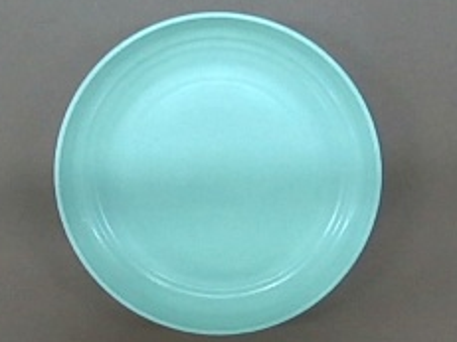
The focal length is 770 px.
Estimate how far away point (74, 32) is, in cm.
46.2
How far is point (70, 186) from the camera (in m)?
0.467
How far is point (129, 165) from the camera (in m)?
0.480
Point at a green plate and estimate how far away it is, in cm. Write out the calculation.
Pixel: (220, 159)
Edges: (56, 173), (380, 173)
Size in pixels = 380 - 56 = 324 px
True size ≈ 19.5 cm
Distance = focal length × true size / size in pixels = 770 × 19.5 / 324 = 46.3 cm
